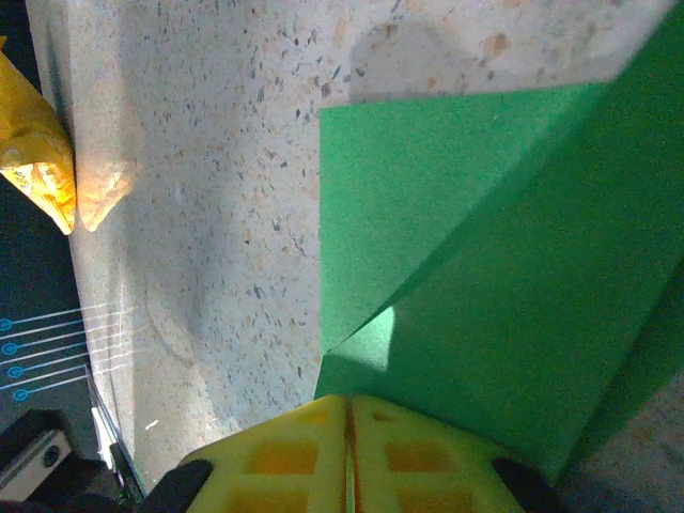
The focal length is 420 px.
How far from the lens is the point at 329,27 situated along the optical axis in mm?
87

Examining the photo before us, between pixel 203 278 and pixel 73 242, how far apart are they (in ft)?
1.445

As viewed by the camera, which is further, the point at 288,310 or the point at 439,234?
the point at 288,310

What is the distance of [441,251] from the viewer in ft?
0.233

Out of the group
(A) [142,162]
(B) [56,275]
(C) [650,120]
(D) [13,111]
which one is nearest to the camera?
(C) [650,120]

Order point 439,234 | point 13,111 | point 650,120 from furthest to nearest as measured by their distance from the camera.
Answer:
1. point 13,111
2. point 439,234
3. point 650,120

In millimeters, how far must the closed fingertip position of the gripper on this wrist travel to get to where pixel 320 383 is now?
16

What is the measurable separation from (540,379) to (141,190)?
218 mm

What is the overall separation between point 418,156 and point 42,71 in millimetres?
567

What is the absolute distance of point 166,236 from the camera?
20.1cm

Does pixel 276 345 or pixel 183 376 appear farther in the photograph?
pixel 183 376

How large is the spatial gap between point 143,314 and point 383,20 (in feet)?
0.818

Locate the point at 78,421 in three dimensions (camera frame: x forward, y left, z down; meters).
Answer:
(0.661, 0.423, 0.257)

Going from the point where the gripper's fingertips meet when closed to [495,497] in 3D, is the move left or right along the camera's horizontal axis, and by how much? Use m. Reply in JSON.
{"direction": "right", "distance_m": 0.018}

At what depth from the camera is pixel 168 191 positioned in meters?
0.188

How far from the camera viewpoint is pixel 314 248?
0.343 ft

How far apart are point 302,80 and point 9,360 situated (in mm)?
705

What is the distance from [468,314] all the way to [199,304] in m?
0.139

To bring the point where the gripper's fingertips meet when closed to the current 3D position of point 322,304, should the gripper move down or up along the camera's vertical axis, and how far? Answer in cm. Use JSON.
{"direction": "up", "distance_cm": 2.4}

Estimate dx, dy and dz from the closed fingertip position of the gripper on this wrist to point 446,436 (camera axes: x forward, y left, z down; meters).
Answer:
(-0.023, -0.016, -0.005)

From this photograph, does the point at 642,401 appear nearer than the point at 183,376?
Yes

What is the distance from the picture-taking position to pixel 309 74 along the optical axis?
94 mm

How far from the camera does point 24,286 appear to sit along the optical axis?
584 millimetres

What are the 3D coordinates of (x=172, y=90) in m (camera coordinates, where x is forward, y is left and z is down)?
(0.163, 0.067, -0.067)

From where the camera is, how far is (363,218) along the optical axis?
0.283 ft

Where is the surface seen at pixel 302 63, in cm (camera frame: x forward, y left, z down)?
(9.6, 0.9, -4.5)

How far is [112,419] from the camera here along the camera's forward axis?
19.65 inches
